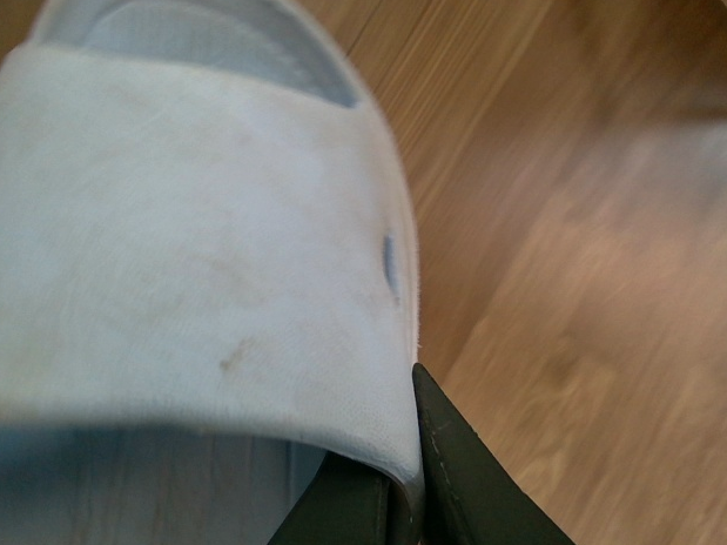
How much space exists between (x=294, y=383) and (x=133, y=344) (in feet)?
0.073

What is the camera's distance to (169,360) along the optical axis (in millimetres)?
62

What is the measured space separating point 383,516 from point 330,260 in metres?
0.037

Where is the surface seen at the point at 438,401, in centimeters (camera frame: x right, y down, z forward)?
(1.3, 2.2, 7.9)

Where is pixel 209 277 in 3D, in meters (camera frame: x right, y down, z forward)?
(-0.022, 0.001, 0.066)

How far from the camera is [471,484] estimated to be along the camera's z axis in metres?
0.065

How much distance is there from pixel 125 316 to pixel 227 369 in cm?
1.6

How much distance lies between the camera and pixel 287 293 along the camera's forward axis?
0.068 metres

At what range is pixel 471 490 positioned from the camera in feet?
0.211

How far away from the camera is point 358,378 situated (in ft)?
0.234

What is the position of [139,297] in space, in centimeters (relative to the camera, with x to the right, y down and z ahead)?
(-3.1, 0.3, 6.4)

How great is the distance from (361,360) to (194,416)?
2.5cm

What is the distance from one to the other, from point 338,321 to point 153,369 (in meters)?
0.027

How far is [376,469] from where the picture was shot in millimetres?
66

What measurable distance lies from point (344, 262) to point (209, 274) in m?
0.021

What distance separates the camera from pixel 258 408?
0.203ft

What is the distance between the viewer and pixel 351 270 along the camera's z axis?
0.246 ft

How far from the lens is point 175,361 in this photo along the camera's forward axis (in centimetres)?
6.2
